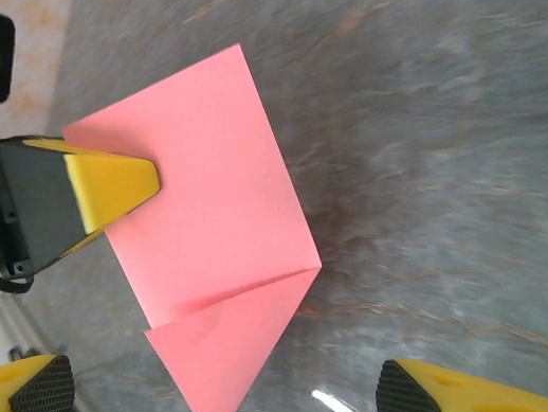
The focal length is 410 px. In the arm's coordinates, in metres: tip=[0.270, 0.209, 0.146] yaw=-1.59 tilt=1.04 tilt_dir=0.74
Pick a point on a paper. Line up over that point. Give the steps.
Paper: pixel (218, 257)
Going straight down, the gripper lands at: (455, 345)
Offset right in the image: about -0.073 m
Offset up in the image: about 0.040 m
Image right, in the arm's axes = (cos(yaw), sin(yaw)) = (cos(-1.59), sin(-1.59)) = (-0.019, -1.000)
Image up, in the arm's axes = (-sin(yaw), cos(yaw)) = (1.000, -0.019)
Move = offset right * image right + offset up * image up = -0.073 * (-0.019, -1.000) + 0.040 * (1.000, -0.019) = (0.041, 0.072) m
Goal = tip + move = (0.270, 0.209) + (0.041, 0.072) = (0.311, 0.281) m
Distance to move = sqrt(0.041^2 + 0.072^2) = 0.083 m
Already lined up (within 0.02 m)? 0.083 >= 0.02, so no
